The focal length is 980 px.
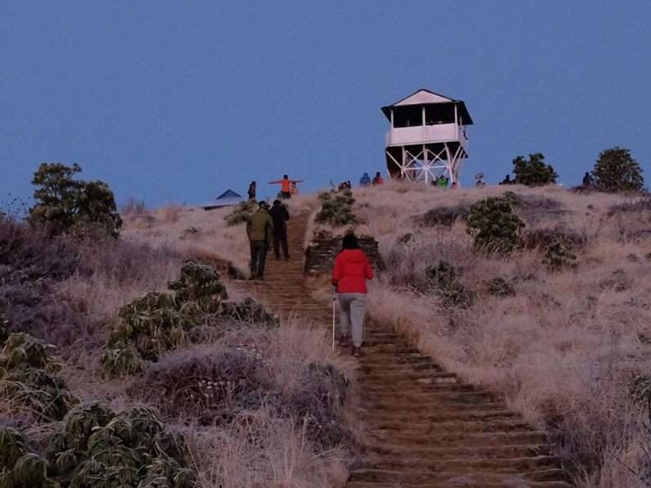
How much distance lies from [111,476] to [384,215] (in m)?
31.6

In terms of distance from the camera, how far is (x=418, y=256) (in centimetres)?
2636

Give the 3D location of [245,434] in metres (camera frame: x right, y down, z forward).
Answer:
(-0.76, 1.83, 9.44)

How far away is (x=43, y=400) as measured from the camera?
968 centimetres

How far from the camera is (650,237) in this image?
30300mm

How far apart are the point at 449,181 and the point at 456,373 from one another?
46.3m

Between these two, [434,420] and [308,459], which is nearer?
[308,459]

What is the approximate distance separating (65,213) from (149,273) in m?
6.01

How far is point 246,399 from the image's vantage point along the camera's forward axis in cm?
1060

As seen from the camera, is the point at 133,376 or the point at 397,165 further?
the point at 397,165

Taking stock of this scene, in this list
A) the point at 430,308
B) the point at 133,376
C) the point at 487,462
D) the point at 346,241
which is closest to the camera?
the point at 487,462

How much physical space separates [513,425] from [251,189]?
17.0 metres

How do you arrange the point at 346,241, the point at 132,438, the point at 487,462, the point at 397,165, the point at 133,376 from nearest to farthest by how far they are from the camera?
the point at 132,438, the point at 487,462, the point at 133,376, the point at 346,241, the point at 397,165

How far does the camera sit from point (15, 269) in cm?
1680

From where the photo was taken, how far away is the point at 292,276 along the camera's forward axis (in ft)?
83.0

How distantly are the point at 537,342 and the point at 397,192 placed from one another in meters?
31.6

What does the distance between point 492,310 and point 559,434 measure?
888 centimetres

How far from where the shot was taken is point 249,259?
28748 mm

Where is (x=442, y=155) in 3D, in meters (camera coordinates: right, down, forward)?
(7.53, -5.66, 62.63)

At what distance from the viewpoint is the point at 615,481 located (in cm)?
815

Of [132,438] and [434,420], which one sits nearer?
[132,438]

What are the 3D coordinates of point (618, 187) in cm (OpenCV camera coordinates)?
(1399, -269, 4627)

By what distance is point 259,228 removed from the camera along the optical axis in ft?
79.5
